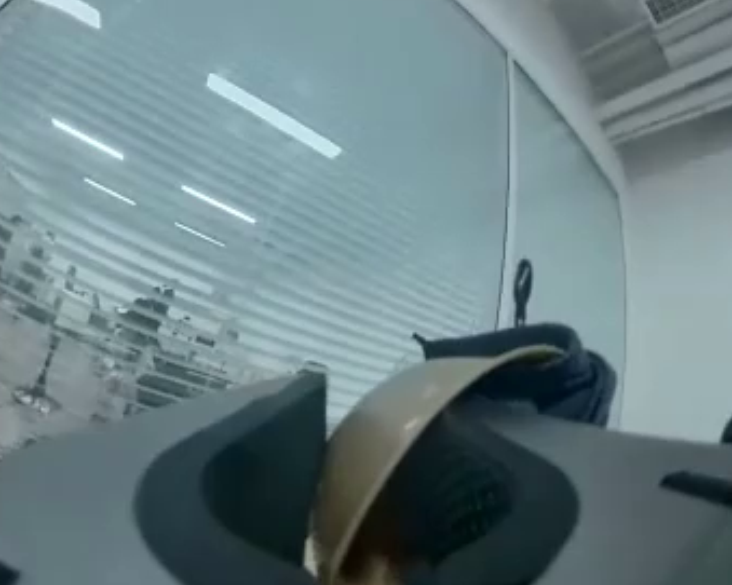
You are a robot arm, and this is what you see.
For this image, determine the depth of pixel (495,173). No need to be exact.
0.79 m.
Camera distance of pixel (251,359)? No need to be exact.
0.44 m.
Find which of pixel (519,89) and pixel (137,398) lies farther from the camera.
Pixel (519,89).
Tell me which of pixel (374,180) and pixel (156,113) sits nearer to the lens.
Pixel (156,113).
